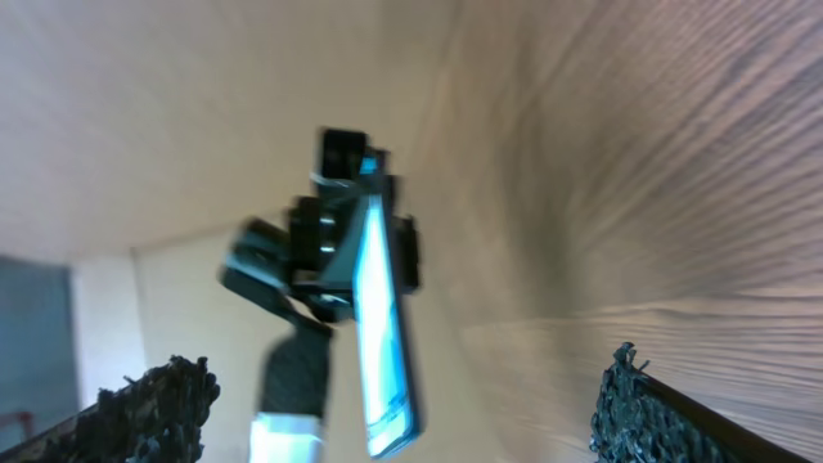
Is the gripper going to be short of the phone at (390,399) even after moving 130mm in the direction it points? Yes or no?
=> No.
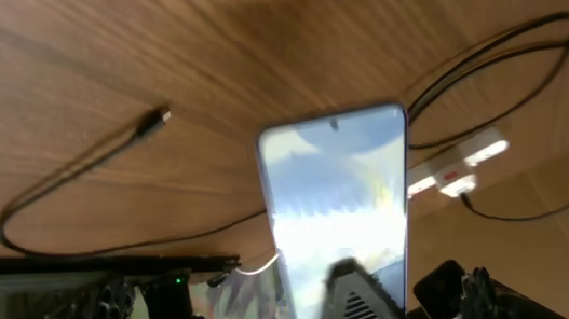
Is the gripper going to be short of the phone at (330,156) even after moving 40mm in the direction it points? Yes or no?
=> Yes.
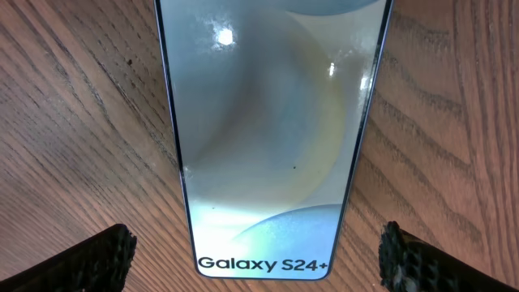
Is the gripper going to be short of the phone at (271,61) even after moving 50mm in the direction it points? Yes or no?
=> No.
